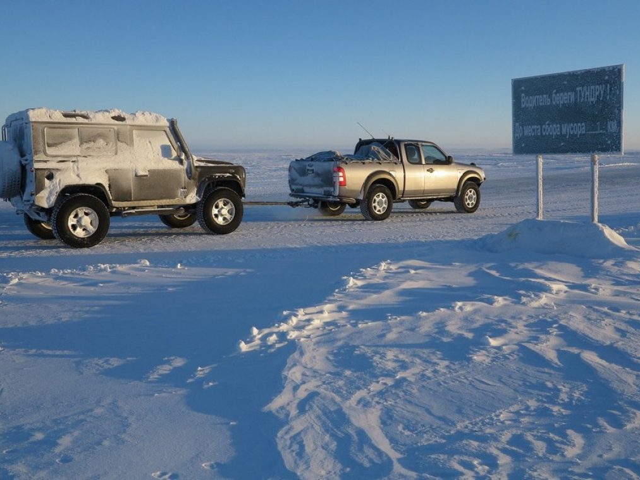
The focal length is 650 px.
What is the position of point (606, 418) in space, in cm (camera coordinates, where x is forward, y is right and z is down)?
(389, 171, 107)

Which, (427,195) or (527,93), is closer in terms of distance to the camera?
(527,93)

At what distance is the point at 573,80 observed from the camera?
11263 millimetres

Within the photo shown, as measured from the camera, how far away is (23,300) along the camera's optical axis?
6.90 m

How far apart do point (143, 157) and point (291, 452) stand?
28.5 ft

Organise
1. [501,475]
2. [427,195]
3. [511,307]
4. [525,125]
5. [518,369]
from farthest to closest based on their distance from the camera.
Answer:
[427,195] > [525,125] > [511,307] > [518,369] > [501,475]

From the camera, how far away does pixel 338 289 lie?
23.2 feet

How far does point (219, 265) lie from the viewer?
8.77m

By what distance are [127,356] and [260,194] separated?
16.8 metres

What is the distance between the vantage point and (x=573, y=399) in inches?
164

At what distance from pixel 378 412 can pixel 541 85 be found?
9515 mm

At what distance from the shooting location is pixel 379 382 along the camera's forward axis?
4481mm

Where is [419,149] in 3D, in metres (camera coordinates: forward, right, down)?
(15.14, 2.32, -2.11)

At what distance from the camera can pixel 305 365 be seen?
189 inches

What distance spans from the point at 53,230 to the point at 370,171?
6.68 m

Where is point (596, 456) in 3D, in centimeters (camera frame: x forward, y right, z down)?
(344, 145, 114)

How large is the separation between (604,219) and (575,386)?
10.2 metres

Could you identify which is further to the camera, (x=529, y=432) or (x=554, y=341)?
(x=554, y=341)

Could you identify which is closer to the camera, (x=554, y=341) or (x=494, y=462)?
(x=494, y=462)

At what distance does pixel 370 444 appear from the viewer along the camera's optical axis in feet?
11.8

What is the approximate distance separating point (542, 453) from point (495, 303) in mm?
3059

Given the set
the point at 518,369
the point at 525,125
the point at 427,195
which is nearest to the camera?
the point at 518,369

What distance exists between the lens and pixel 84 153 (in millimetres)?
10593
